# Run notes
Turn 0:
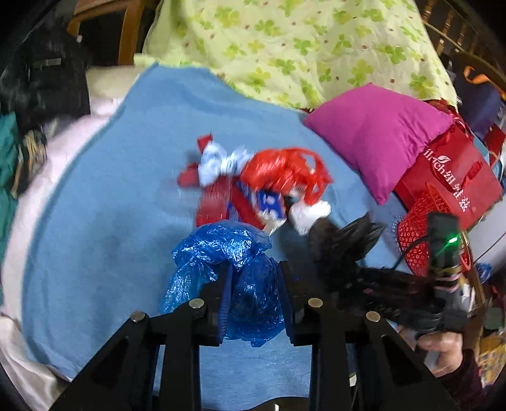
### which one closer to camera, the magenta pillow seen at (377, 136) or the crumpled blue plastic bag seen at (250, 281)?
crumpled blue plastic bag

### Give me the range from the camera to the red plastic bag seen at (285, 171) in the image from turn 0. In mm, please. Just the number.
216

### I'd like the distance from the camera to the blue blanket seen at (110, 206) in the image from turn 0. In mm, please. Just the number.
211

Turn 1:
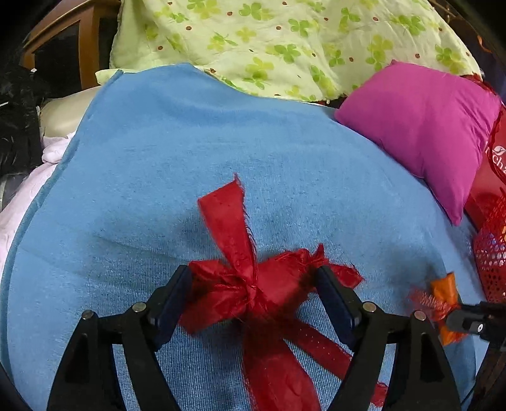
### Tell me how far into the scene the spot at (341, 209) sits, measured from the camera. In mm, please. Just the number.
187

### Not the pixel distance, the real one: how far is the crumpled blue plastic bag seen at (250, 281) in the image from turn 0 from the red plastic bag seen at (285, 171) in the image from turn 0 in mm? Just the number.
145

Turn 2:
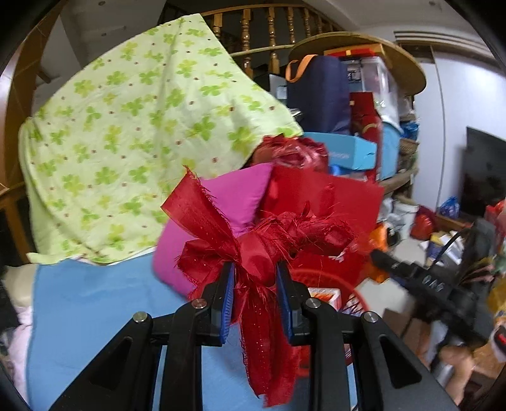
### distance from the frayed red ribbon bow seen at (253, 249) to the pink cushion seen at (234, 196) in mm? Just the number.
335

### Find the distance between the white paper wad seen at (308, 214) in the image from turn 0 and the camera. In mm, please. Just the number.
247

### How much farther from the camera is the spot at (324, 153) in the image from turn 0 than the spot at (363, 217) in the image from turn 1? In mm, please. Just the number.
257

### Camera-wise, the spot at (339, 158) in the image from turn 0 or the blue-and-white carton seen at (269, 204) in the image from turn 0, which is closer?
blue-and-white carton seen at (269, 204) in the image from turn 0

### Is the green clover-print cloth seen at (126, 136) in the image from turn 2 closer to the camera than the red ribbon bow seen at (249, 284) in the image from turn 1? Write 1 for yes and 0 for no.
0

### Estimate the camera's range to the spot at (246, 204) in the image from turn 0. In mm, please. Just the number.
226

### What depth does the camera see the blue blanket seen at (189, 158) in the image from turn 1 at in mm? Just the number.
216

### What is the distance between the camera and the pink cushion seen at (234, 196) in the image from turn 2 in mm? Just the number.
442

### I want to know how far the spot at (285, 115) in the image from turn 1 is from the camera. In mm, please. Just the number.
343

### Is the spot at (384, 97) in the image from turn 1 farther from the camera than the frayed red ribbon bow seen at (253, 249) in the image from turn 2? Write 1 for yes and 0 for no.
1

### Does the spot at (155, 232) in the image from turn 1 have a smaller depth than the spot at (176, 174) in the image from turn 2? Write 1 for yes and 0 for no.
1

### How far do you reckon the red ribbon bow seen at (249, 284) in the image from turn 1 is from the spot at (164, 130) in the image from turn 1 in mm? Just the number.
266

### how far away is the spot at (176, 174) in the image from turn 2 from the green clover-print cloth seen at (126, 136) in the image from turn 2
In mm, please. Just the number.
378

